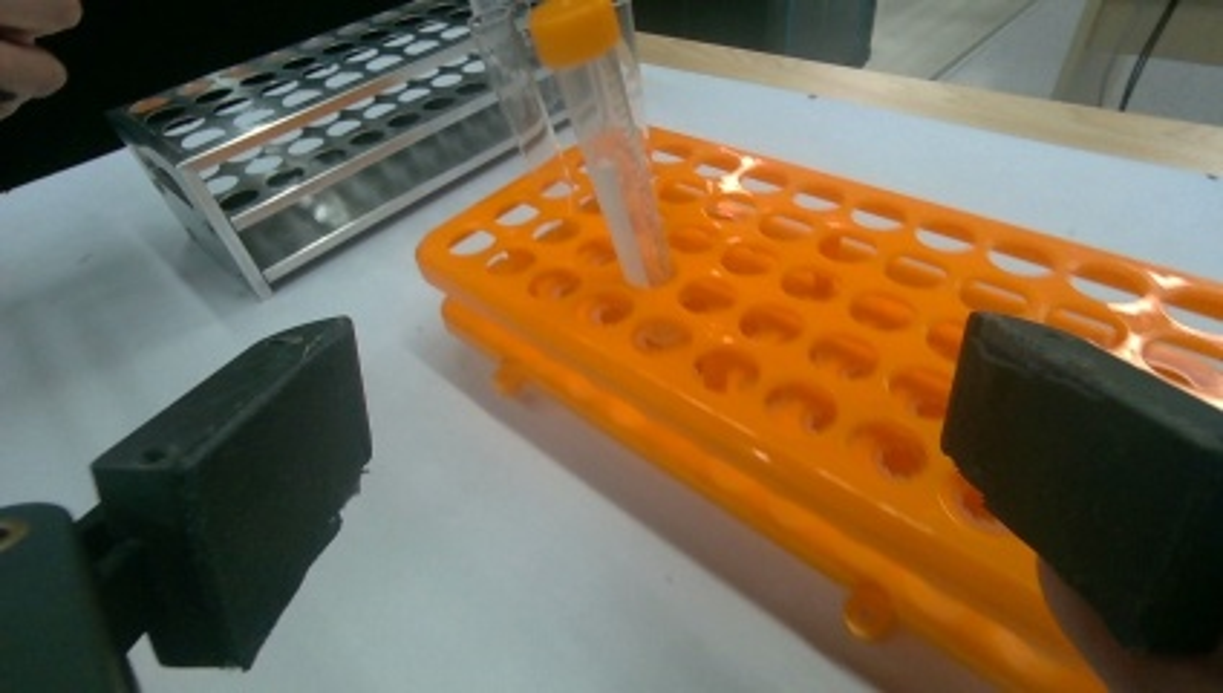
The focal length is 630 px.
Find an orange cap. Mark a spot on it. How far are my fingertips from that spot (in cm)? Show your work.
Where the fingertips would meet: pixel (660, 382), depth ≈ 11.2 cm
Orange cap: pixel (584, 41), depth ≈ 14.7 cm
Forward = object depth − fingertip depth = 14.7 − 11.2 = 3.5 cm
Right of the fingertips ≈ -1.5 cm
Down from the fingertips ≈ -7.8 cm
Distance = √(forward² + right² + down²) = √(3.5² + (-1.5)² + (-7.8)²) = 8.7 cm
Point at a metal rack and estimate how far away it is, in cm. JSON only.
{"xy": [289, 148], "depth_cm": 30.5}
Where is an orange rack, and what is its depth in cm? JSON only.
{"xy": [762, 371], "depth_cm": 16.7}
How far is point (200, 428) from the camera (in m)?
0.063
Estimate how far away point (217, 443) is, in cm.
6.2
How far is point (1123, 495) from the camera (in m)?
0.066
